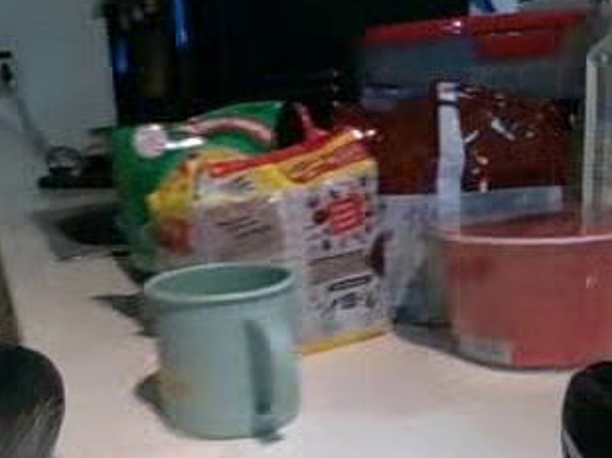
[request] Tearing strips off a print of this image starting at its top, which of the green packet @ <149, 151> or the mug is torn away first?
[reply] the green packet
[request] To set a sponge in the opposite half of the image from the green packet @ <149, 151>, should the robot put it in the right or left half?
[reply] right
